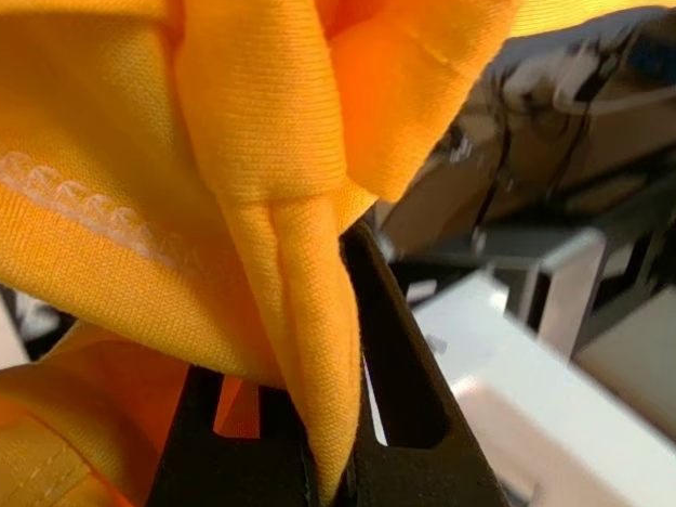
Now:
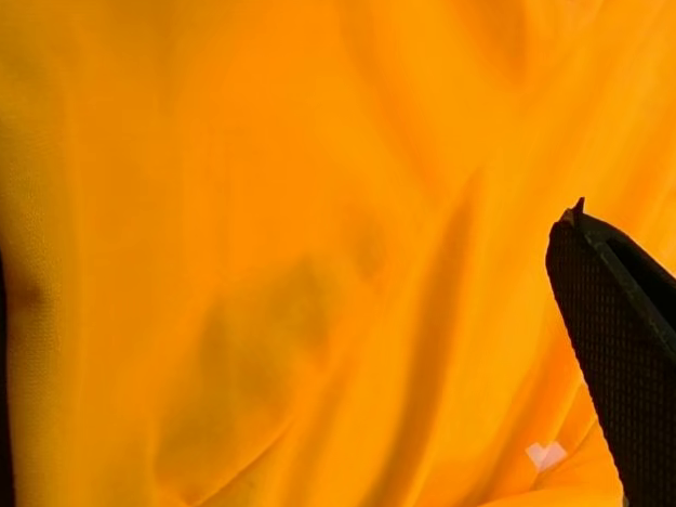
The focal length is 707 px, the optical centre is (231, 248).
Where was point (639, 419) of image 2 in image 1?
on the gripper
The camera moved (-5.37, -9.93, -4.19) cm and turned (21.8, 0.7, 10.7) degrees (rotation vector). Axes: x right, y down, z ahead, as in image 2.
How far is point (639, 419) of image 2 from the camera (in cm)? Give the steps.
Same point in image 1: it moves with the camera, so can't triangulate
Depth by eye ≈ 9.1 cm
